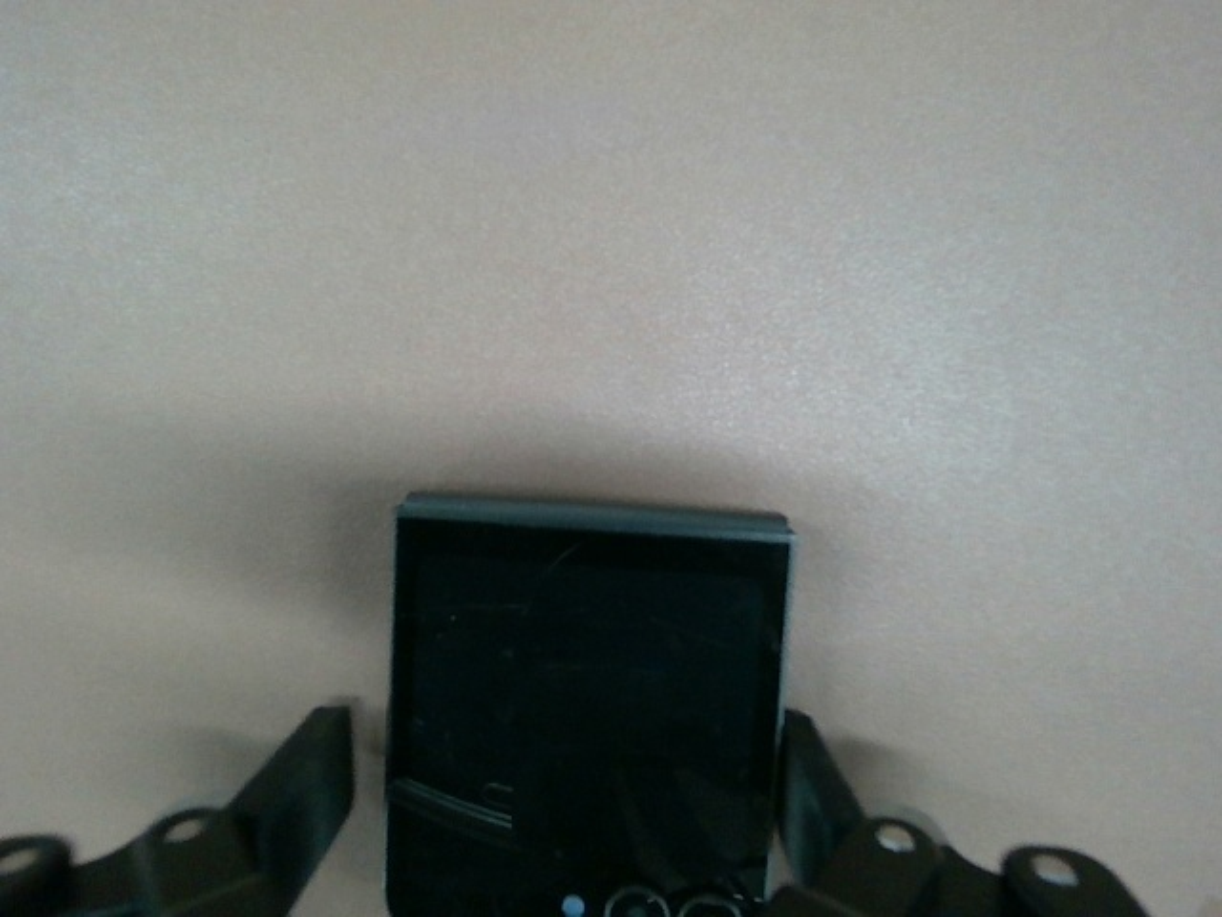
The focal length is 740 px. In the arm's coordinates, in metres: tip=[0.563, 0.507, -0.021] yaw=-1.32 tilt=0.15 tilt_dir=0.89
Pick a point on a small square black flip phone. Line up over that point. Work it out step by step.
Small square black flip phone: pixel (590, 702)
Where the gripper would land: (567, 730)
Error right in the image ≈ 0.009 m
Error up in the image ≈ 0.017 m
Image right, in the arm's axes = (cos(yaw), sin(yaw)) = (cos(-1.32), sin(-1.32)) = (0.248, -0.969)
Image up, in the arm's axes = (-sin(yaw), cos(yaw)) = (0.969, 0.248)
Move = error right × image right + error up × image up = 0.009 × (0.248, -0.969) + 0.017 × (0.969, 0.248) = (0.019, -0.005) m
New position = tip + move = (0.563, 0.507) + (0.019, -0.005) = (0.582, 0.502) m
Length of the move = √(0.019² + (-0.005)²) = 0.01965 m
Already lined up (within 0.02 m)? 0.01965 < 0.02, so yes
